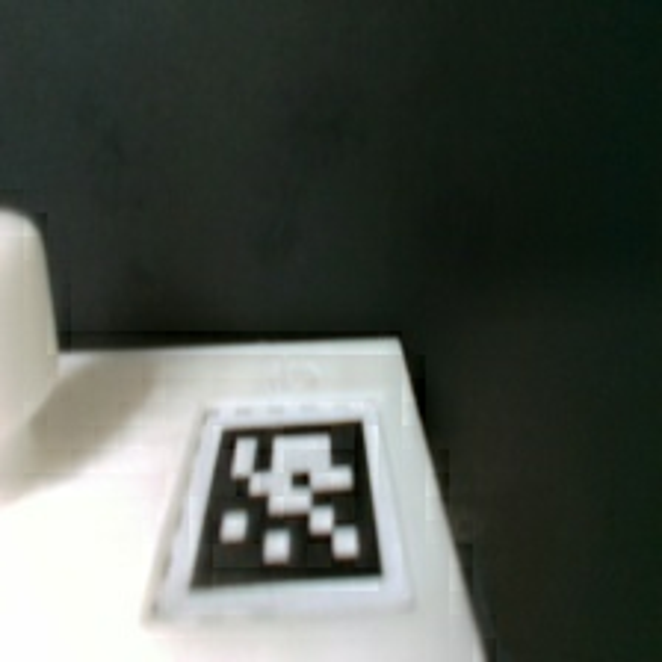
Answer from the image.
**Question:** Can you tell how far the surface at (243, 72) is from the camera? No need to be exact. Don't use digits.
**Answer:** Nine centimetres

**Question:** The surface at (317, 36) is how far from the surface at (161, 84)? No need to be exact. Don't use digits.
**Answer:** Three centimetres

**Question:** Report the depth value at the surface at (193, 57). No need to be exact. Don't use digits.
**Answer:** Nine centimetres

